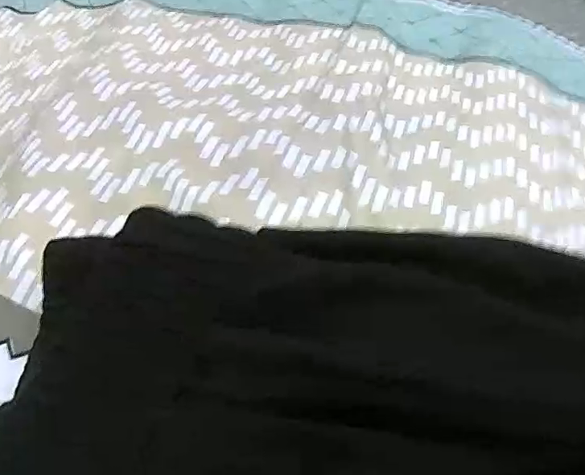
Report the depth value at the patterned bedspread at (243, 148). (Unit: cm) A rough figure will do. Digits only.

29

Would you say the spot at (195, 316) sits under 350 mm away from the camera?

yes

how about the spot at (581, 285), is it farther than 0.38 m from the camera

no

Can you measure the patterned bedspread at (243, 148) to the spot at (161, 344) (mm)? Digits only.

136

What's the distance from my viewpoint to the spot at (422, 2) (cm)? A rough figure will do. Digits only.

43

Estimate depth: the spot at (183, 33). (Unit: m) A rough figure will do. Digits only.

0.38

